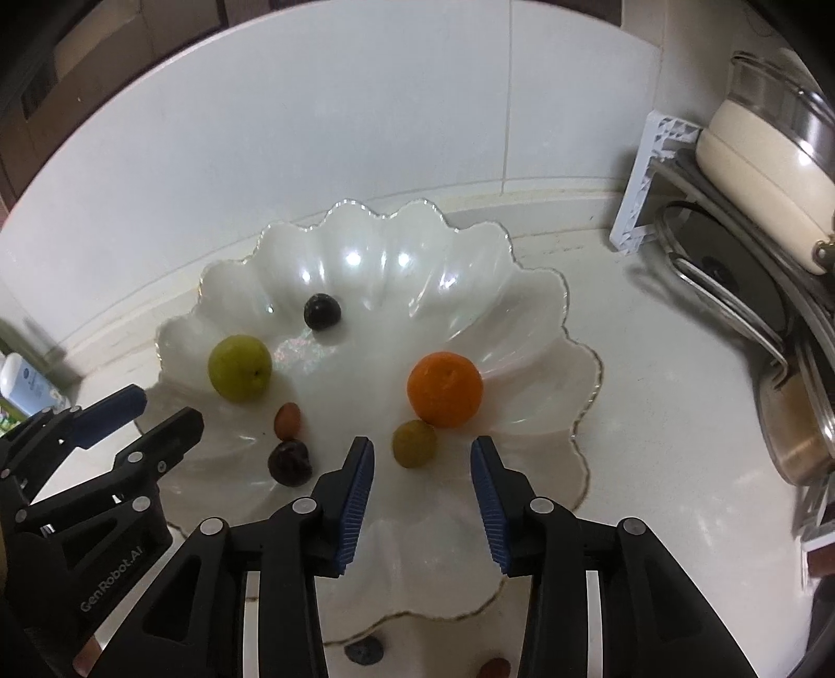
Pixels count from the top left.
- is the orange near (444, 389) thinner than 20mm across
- No
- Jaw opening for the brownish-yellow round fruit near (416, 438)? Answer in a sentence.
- The width across the brownish-yellow round fruit near (416, 438) works out to 26mm.
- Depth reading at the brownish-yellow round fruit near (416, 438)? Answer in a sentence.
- The distance between the camera and the brownish-yellow round fruit near (416, 438) comes out to 175mm.
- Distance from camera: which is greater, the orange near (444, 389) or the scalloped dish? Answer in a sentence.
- In terms of distance to the camera, between the orange near (444, 389) and the scalloped dish the larger belongs to the scalloped dish.
